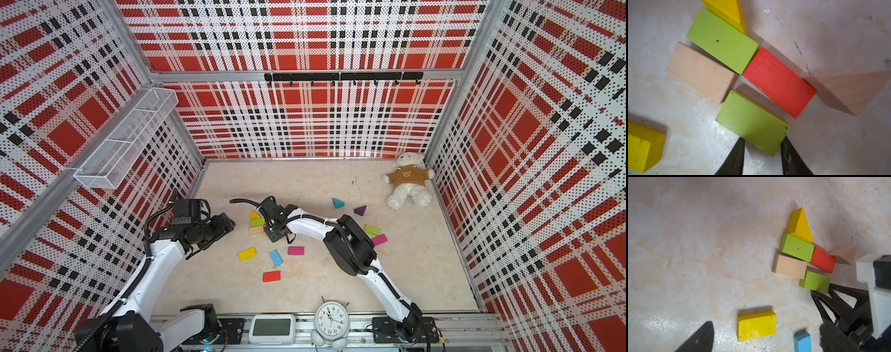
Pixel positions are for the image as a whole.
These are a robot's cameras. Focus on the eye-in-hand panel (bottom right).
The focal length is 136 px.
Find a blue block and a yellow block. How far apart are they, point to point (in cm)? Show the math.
Blue block: pixel (802, 351), depth ≈ 24.1 cm
Yellow block: pixel (757, 325), depth ≈ 20.5 cm
Offset across the image ≈ 10.0 cm
Depth offset = 24.1 - 20.5 = 3.6 cm
Distance = √(offset across the image² + depth offset²) = √(10.0² + 3.6²) = 10.6 cm
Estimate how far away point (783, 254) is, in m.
0.237
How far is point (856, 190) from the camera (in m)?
0.308
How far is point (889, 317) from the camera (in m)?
0.158
